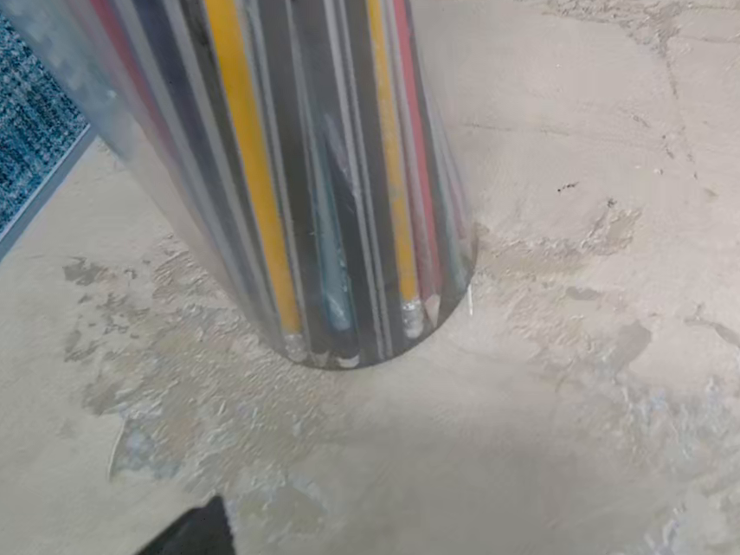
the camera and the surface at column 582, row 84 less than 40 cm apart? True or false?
True.
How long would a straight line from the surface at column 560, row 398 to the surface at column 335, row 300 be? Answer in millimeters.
Around 73 mm.
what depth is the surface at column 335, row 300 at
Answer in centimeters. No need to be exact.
Around 17 cm.
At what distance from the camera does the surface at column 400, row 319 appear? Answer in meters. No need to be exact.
Around 0.18 m.
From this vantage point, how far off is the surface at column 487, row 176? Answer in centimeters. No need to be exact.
Around 23 cm.
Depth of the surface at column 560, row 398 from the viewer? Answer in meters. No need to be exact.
Around 0.17 m.
